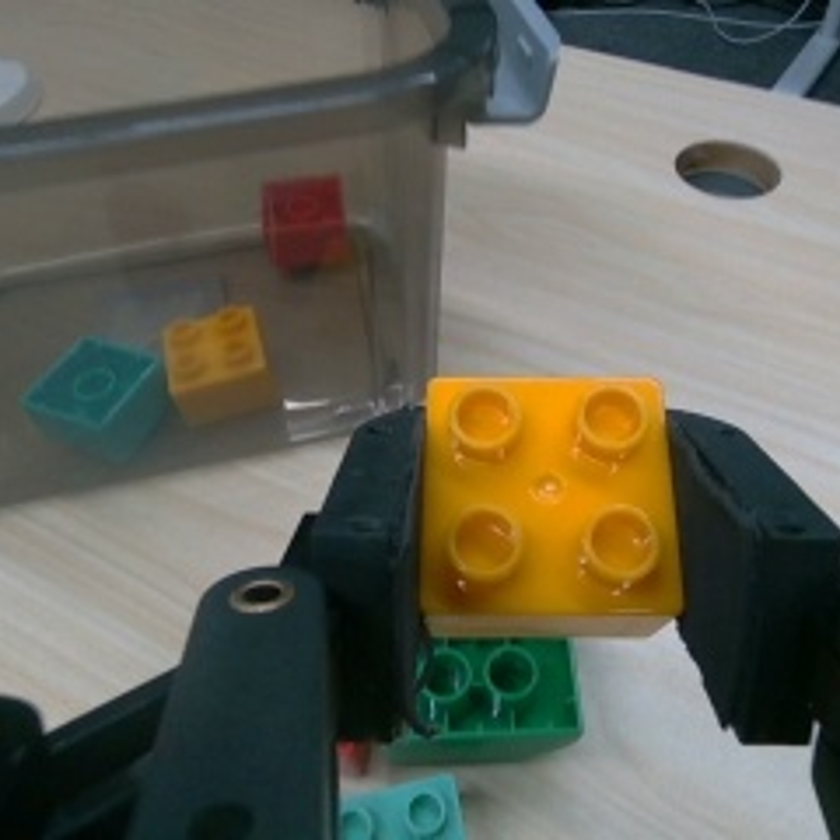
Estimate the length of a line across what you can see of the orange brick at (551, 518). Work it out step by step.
Physical size ≈ 3.4 cm
Opposite edges: (551, 379), (551, 635)
Apparent size = 635 - 379 = 256 px
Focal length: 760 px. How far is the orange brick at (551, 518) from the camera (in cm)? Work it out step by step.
Depth = focal length * physical size / apparent size = 760 * 3.4 / 256 = 10.1 cm
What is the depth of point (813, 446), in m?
0.257
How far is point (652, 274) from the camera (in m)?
0.315
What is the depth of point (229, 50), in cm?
28.0
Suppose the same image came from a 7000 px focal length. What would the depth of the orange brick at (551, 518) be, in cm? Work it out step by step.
Depth = focal length * physical size / apparent size = 7000 * 3.4 / 256 = 93.0 cm
